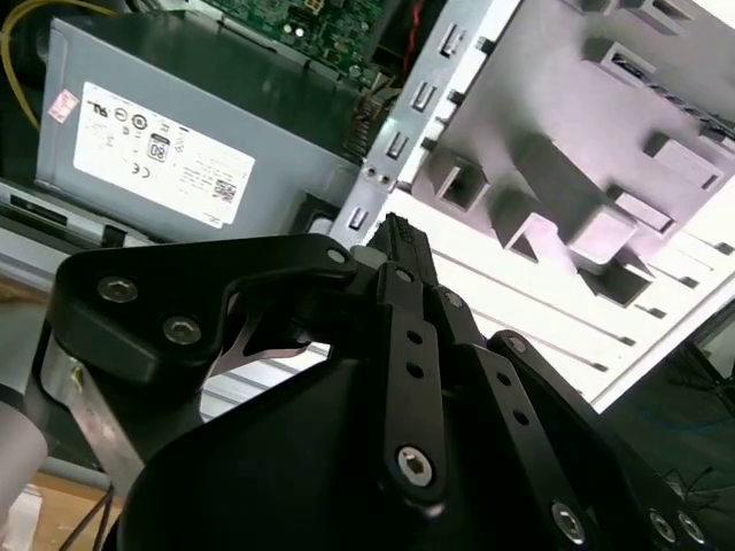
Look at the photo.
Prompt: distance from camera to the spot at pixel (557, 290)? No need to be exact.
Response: 422 millimetres

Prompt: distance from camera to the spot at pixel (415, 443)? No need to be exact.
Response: 69 millimetres

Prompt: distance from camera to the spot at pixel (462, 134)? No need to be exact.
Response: 347 millimetres

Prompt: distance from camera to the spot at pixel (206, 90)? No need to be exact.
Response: 196 millimetres

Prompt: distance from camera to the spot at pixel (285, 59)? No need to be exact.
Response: 322 millimetres

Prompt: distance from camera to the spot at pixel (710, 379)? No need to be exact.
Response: 1157 millimetres

